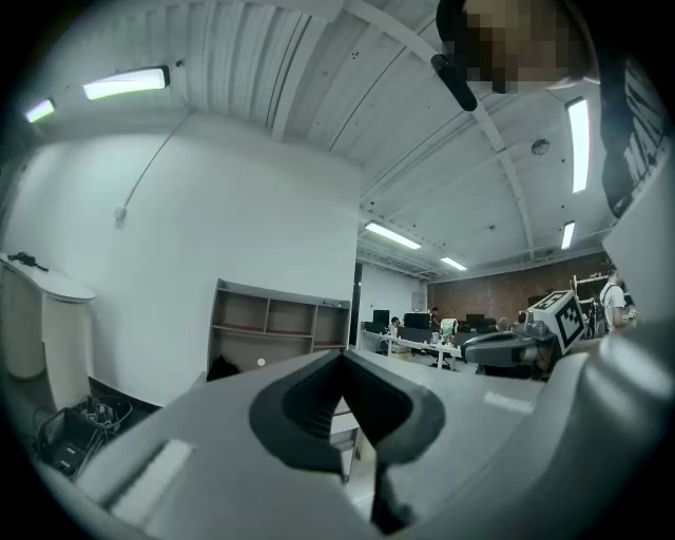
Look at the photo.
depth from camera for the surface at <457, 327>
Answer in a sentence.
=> The distance from the camera to the surface at <457, 327> is 3.00 metres.
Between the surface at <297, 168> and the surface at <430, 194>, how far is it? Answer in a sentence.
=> The segment joining the surface at <430, 194> and the surface at <297, 168> has a length of 1.73 metres.
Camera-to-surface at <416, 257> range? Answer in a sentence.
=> The depth of the surface at <416, 257> is 4.13 metres.
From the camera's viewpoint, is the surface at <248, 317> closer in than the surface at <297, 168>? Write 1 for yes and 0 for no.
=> 1
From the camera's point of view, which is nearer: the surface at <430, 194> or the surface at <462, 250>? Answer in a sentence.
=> Between the surface at <430, 194> and the surface at <462, 250>, the lens is nearest to the surface at <430, 194>.
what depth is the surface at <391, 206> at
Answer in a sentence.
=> The surface at <391, 206> lies at roughly 2.34 metres from the camera.
